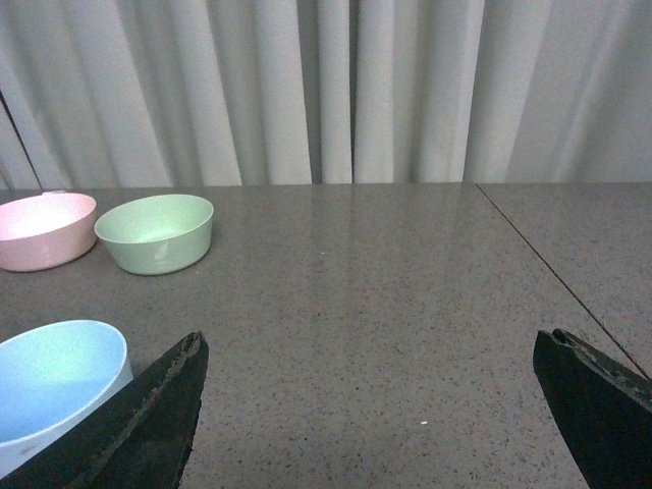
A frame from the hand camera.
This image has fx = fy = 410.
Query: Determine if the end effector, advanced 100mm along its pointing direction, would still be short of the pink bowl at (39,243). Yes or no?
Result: Yes.
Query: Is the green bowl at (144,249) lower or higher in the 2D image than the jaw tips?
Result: Higher.
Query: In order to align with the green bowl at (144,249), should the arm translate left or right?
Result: Left.
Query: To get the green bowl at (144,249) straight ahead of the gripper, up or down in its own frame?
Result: Down.
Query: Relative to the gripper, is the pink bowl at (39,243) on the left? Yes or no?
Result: Yes.
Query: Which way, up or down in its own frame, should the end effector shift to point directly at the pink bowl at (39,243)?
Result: Down.
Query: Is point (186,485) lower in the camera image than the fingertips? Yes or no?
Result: Yes.
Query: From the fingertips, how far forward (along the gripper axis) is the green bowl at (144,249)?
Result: 250mm.
